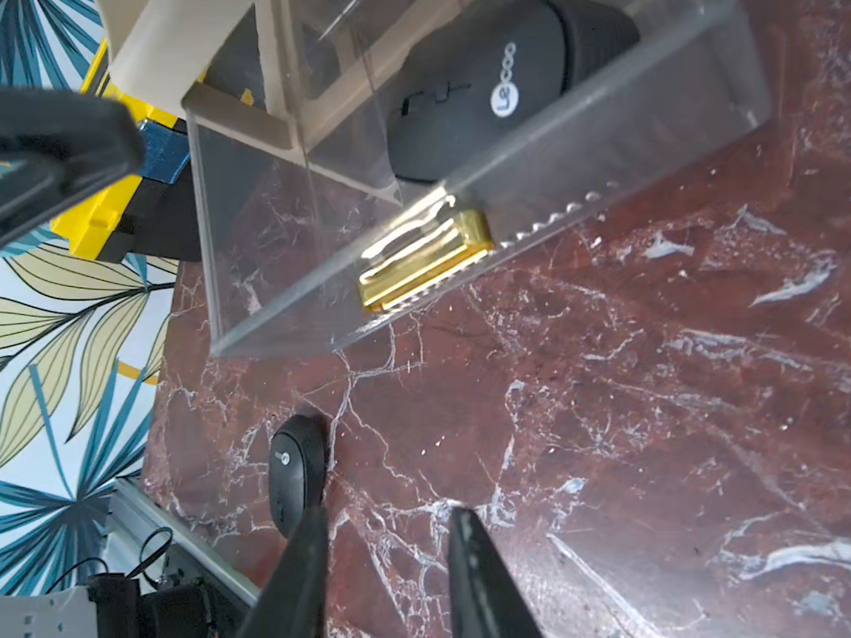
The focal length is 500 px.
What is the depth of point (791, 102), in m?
0.260
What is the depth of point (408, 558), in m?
0.370
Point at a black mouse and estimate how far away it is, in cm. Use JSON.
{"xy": [497, 64], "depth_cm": 15.6}
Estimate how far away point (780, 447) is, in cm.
23.8
